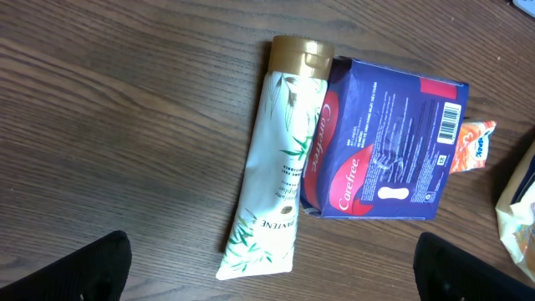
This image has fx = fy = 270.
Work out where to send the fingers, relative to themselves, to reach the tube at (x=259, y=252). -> 0.7 centimetres left / 10.7 centimetres down / 9.9 centimetres forward
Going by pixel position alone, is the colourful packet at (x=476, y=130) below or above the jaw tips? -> Above
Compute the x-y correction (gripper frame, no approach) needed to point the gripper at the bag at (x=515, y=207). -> 27.1 centimetres right / 11.3 centimetres down
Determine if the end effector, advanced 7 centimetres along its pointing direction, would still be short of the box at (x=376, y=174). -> Yes
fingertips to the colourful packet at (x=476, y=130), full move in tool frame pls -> 20.2 centimetres right / 2.4 centimetres down / 17.3 centimetres forward
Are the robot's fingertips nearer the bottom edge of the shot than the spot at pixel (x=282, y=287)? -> No
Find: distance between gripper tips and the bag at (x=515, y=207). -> Roughly 33.8 centimetres
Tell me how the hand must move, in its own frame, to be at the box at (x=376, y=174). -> 8.4 centimetres right / 3.6 centimetres down / 11.0 centimetres forward
